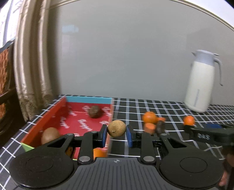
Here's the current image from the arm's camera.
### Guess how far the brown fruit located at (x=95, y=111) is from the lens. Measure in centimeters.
Somewhere near 32.2 centimeters.

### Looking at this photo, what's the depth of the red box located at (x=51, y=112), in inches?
Around 10.1 inches.

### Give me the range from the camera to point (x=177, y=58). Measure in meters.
0.427 meters, roughly.

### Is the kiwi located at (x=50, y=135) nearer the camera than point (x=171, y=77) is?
Yep.

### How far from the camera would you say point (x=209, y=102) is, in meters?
Around 0.358 meters.

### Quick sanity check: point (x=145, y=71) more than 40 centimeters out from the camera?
Yep.

